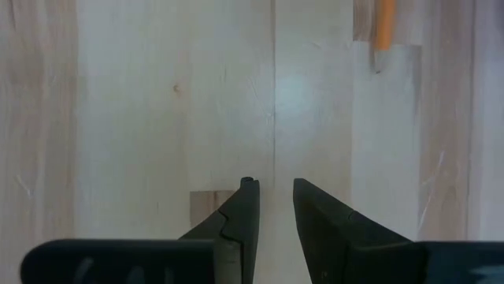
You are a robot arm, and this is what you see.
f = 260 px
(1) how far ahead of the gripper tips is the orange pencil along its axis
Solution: 6.1 centimetres
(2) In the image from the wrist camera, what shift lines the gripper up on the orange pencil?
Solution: right by 6.4 centimetres and up by 6.9 centimetres
